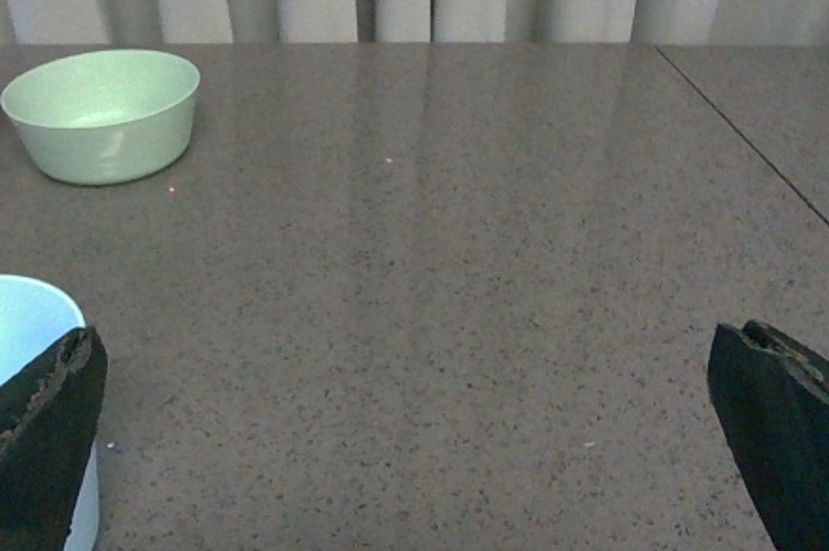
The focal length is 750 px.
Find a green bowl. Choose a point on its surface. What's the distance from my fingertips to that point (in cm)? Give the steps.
Where the fingertips would meet: pixel (384, 341), depth ~ 10.0 cm
Green bowl: pixel (112, 134), depth ~ 41.6 cm
Forward = object depth - fingertip depth = 41.6 - 10.0 = 31.6 cm
Right of the fingertips ~ -12.6 cm
Down from the fingertips ~ -4.4 cm
Distance = sqrt(forward**2 + right**2 + down**2) = sqrt(31.6**2 + (-12.6)**2 + (-4.4)**2) = 34.3 cm
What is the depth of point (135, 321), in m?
0.341
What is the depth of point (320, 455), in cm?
27.6
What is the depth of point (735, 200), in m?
0.424
